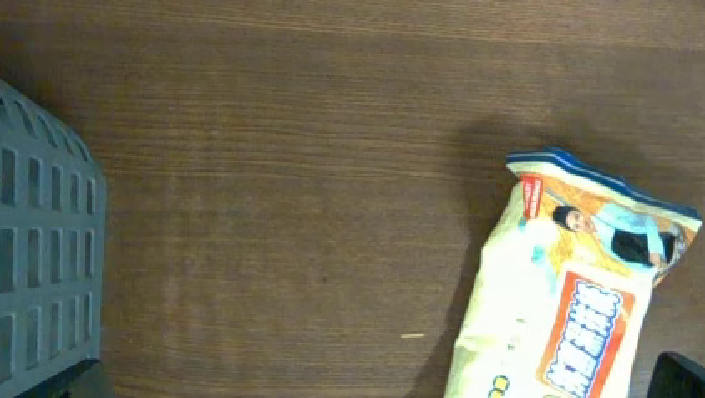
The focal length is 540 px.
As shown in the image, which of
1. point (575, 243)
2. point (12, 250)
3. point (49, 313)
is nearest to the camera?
point (12, 250)

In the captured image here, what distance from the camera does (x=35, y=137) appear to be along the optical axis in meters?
0.261

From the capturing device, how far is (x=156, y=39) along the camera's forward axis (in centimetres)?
39.3

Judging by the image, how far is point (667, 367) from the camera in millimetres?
84

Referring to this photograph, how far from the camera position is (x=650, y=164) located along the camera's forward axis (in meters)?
0.383

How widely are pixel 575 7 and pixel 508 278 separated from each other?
211mm

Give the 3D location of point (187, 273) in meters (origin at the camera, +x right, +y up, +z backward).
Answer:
(-0.112, -0.051, -0.377)

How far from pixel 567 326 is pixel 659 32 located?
23.4 cm

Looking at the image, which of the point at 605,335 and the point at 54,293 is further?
the point at 605,335

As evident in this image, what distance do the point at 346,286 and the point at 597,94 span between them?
0.230m

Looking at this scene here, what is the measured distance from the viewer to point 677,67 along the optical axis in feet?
1.278

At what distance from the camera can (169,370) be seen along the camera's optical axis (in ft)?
1.219

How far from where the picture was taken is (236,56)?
0.392 m

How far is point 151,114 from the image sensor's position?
0.388m

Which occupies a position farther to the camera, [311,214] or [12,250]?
[311,214]

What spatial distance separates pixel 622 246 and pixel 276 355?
23.6cm

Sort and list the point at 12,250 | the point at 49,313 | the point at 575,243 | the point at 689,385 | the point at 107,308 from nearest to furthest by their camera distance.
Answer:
the point at 689,385 → the point at 12,250 → the point at 49,313 → the point at 575,243 → the point at 107,308

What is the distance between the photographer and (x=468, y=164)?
384 mm

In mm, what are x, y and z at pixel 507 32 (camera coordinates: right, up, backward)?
(114, 123, -393)

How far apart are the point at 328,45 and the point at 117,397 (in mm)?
280

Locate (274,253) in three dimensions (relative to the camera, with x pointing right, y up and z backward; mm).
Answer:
(-53, -37, -379)

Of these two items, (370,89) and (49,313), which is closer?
(49,313)

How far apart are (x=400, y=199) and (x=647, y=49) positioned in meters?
0.219
